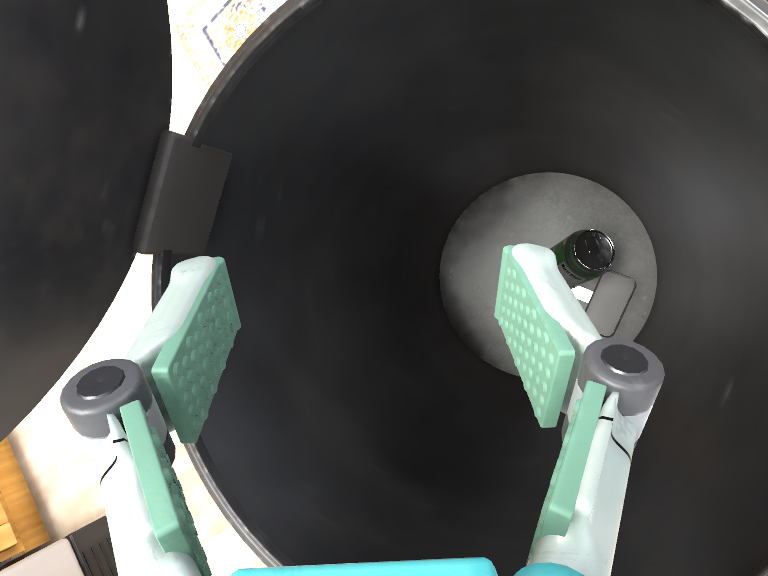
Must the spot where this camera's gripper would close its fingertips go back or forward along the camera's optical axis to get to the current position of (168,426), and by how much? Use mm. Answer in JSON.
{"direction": "back", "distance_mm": 22}

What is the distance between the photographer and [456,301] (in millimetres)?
822

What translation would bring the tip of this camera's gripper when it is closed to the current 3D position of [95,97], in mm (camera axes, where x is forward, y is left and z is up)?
(81, 123, 88)

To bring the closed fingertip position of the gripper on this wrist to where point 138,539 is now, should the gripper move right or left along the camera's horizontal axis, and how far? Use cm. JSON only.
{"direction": "left", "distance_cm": 3.1}

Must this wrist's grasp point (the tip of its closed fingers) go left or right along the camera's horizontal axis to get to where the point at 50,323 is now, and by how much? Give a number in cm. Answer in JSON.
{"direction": "left", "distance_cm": 15.9}

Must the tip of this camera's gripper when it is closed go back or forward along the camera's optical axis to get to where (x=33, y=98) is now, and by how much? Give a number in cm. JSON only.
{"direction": "forward", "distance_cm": 5.5}

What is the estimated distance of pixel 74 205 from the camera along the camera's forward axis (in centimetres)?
22.8

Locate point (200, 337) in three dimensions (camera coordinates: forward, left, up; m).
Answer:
(0.115, 0.043, -0.012)

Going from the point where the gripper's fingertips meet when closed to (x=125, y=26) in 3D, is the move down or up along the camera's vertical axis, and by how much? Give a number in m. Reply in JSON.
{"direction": "up", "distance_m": 0.120}

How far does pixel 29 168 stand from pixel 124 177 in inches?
2.05

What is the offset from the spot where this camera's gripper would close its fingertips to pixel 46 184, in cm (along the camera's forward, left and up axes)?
(7.4, 14.0, 4.8)

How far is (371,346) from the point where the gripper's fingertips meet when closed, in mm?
403

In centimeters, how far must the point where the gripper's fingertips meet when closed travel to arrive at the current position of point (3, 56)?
16.2

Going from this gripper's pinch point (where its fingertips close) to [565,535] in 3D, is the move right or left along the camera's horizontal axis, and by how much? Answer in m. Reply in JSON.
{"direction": "right", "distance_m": 0.033}

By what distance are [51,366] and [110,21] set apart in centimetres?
16.9

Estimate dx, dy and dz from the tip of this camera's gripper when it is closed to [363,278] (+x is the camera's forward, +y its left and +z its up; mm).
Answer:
(413, 18, 14)

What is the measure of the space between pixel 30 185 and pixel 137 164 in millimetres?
59

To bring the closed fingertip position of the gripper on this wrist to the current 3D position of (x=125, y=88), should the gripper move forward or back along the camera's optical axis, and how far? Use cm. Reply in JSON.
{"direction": "forward", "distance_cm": 9.4}

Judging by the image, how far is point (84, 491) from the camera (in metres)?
1.245

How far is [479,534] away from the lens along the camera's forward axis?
0.331 m
